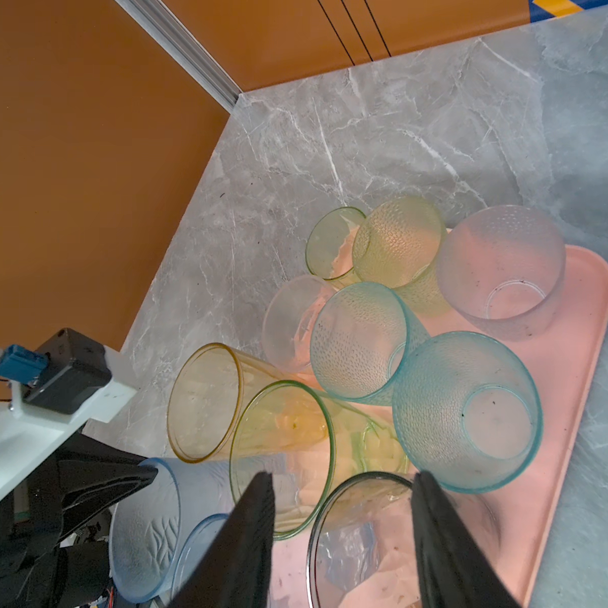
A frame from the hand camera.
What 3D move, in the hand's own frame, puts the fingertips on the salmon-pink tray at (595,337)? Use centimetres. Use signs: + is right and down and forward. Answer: +18.4, +5.3, +15.6
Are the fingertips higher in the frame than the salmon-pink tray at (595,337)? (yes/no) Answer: No
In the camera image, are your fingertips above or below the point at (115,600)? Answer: Above
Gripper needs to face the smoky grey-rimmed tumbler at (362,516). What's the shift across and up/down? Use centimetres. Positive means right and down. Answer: +0.6, +10.0
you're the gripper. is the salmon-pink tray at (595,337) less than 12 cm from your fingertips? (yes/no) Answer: No
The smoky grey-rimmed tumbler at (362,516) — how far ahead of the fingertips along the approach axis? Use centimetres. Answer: 5.8
